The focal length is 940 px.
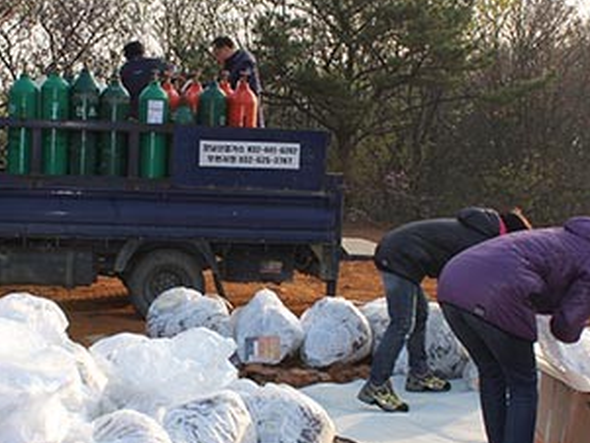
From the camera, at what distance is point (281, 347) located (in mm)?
6431

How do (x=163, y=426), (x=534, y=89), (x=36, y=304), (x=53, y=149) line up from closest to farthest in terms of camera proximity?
(x=163, y=426), (x=36, y=304), (x=53, y=149), (x=534, y=89)

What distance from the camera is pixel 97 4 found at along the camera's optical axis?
74.6 feet

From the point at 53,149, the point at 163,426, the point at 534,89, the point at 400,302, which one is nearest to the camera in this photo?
the point at 163,426

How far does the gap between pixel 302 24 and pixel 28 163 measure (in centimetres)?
1323

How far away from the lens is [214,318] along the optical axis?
6.73m

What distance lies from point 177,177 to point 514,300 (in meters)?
4.20

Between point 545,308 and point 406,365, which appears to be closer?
point 545,308

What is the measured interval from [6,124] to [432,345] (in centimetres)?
378

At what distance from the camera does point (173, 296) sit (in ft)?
22.8

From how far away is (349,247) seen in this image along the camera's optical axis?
9.74m

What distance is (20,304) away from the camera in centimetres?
444

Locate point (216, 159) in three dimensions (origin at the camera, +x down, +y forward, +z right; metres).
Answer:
(-0.52, 7.86, -0.66)

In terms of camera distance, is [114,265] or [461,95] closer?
[114,265]

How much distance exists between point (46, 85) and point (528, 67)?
52.1ft

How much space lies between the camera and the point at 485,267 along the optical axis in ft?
14.0

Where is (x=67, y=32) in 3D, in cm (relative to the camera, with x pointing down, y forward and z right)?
(-459, 2240, -550)

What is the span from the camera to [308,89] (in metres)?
19.2

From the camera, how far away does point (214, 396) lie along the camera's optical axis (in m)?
3.98

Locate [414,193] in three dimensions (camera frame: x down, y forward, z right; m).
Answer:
(-0.65, 21.75, 2.70)

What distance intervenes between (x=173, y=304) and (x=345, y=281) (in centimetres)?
554

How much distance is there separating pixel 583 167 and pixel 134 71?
14430mm

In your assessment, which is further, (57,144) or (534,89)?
(534,89)
